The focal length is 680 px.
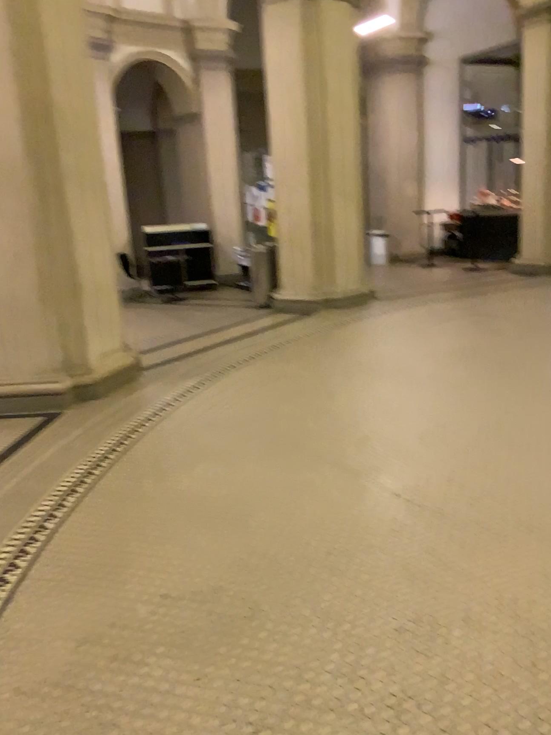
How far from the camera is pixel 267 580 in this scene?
277cm

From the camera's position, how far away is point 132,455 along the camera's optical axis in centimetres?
418

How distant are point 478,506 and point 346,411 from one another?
1.47m

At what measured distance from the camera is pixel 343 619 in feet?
8.15

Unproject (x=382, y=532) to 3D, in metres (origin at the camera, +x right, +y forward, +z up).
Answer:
(0.48, 3.08, -0.75)

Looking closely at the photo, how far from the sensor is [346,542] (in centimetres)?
302

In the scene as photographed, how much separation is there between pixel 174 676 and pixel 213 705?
184 millimetres

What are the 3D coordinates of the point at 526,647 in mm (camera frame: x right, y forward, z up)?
(831, 2260, -928)

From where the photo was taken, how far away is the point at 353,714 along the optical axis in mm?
2064

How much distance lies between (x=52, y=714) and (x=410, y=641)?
1.18m

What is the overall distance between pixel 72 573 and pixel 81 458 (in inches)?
53.2

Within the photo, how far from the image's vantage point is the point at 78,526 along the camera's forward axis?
11.0 feet

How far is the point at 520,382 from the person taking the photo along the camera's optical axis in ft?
15.9

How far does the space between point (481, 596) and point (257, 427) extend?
2.18m

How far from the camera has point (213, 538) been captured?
3.13 m

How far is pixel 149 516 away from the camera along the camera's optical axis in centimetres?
339

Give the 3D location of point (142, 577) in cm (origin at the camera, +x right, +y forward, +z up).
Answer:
(-55, 286, -87)

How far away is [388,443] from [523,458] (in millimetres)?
767
